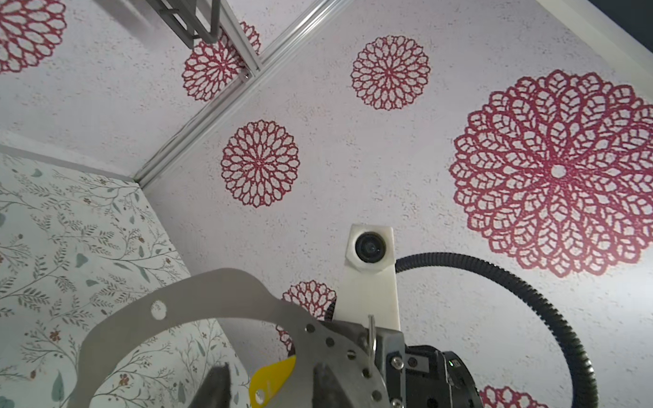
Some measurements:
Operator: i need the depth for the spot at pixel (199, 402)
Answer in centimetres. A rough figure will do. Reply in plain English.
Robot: The depth of the spot at pixel (199, 402) is 8 centimetres.
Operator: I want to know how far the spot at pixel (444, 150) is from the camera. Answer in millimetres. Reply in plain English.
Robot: The camera is separated from the spot at pixel (444, 150) by 744 millimetres.
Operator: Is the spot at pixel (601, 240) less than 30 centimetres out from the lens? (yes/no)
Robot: No.
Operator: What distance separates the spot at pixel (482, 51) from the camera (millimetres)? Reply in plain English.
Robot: In camera coordinates, the spot at pixel (482, 51) has a depth of 750 millimetres.
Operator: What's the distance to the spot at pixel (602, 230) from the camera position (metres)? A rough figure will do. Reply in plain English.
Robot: The spot at pixel (602, 230) has a depth from the camera of 0.70 metres.
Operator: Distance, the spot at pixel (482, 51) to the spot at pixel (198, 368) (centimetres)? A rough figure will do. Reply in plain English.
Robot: The spot at pixel (198, 368) lies at a distance from the spot at pixel (482, 51) of about 83 centimetres.
